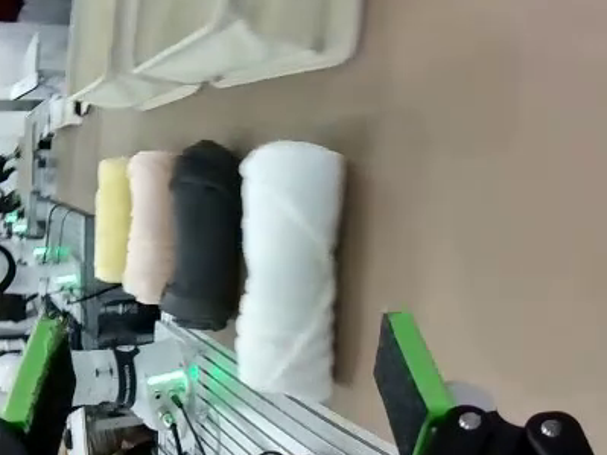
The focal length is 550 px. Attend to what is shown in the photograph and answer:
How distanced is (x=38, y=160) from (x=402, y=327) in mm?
3602

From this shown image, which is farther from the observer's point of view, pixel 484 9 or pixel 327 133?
pixel 327 133

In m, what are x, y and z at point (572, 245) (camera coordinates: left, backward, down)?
(-0.160, -0.301, 0.013)

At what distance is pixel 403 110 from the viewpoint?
416 mm

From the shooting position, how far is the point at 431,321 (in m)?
0.394

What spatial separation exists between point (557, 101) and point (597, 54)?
3.9cm

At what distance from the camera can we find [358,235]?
46.1 centimetres

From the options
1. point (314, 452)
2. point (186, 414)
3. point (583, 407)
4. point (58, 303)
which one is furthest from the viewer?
point (58, 303)

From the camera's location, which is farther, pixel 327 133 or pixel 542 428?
pixel 327 133

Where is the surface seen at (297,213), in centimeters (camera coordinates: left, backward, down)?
(0.5, -43.4, -1.1)

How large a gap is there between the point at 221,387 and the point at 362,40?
729mm

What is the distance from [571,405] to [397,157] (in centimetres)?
22.4

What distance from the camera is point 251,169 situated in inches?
18.35

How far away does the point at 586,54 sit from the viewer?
287mm

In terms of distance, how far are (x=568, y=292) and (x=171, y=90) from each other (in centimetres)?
58.7

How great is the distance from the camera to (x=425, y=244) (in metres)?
0.400

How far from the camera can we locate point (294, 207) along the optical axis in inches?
17.10

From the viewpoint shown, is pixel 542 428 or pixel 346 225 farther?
pixel 346 225

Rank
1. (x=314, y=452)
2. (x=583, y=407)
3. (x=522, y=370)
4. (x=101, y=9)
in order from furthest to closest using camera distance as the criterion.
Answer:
(x=101, y=9), (x=314, y=452), (x=522, y=370), (x=583, y=407)

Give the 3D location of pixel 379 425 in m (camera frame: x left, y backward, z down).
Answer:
(-0.065, -0.434, 0.163)

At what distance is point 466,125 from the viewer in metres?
0.367

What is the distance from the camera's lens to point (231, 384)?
0.950m

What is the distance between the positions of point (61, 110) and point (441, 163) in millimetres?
2596
